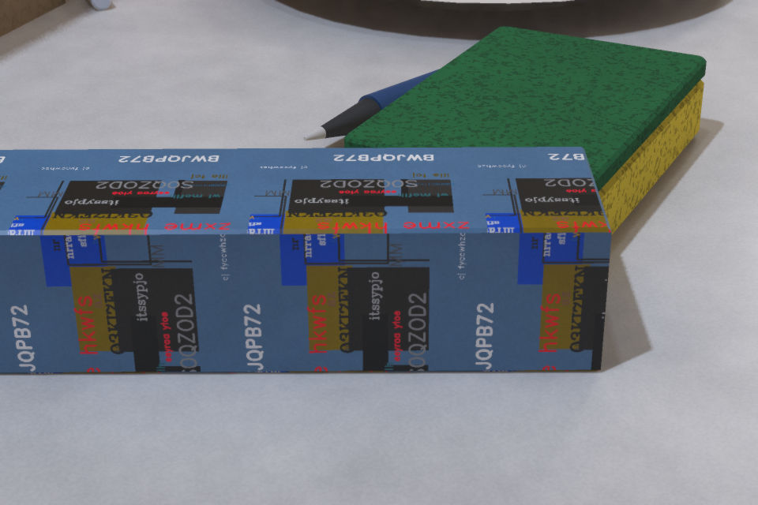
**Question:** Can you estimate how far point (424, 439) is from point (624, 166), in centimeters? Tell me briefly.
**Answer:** Roughly 11.3 cm in a straight line.

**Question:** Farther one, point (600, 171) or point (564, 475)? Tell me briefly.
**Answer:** Point (600, 171).

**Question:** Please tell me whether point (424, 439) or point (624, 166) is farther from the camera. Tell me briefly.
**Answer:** Point (624, 166) is further.

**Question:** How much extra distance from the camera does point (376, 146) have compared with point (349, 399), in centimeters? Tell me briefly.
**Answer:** Estimated 6.1 cm.

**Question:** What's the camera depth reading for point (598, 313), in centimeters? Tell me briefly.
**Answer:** 29.6 cm from the camera.

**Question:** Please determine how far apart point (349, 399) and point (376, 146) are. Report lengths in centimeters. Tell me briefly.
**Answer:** Looks like 8.5 cm.

